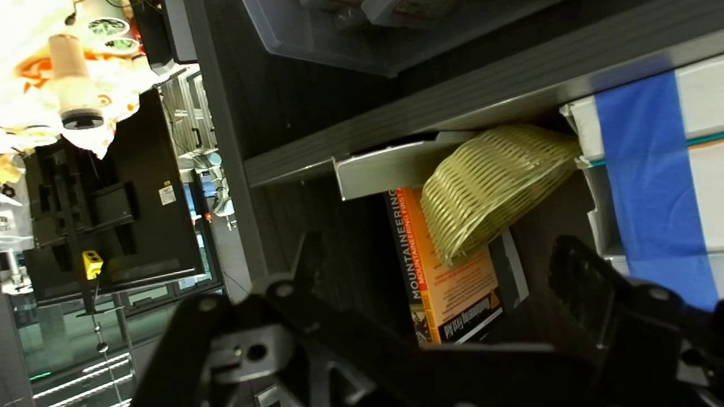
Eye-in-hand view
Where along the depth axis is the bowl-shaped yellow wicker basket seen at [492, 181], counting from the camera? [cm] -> Estimated at 31.4 cm.
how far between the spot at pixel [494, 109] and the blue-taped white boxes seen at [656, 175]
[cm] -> My estimate is 12.7 cm.
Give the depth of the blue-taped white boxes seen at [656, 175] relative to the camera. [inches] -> About 11.2 in from the camera.
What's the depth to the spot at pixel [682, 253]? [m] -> Roughly 0.286 m.
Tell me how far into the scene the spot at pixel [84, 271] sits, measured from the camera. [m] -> The depth is 2.106 m.
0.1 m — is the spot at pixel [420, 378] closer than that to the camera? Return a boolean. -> True
